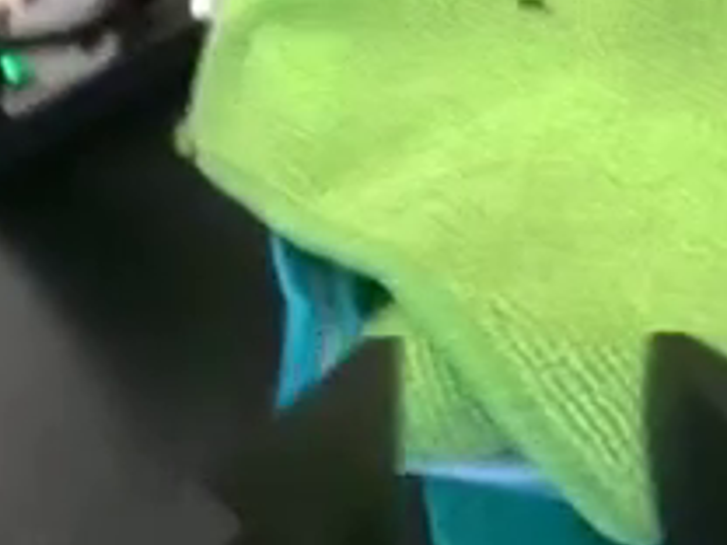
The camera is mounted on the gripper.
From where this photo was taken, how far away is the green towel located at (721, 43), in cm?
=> The depth is 19.7 cm.
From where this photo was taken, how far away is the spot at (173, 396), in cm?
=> The depth is 32.4 cm.
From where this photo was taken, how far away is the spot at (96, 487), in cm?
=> The depth is 32.0 cm.
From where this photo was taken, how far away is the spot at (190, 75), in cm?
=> The depth is 40.1 cm.
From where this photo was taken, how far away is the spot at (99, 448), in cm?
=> The depth is 32.8 cm.
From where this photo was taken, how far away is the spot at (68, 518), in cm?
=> The depth is 31.9 cm.
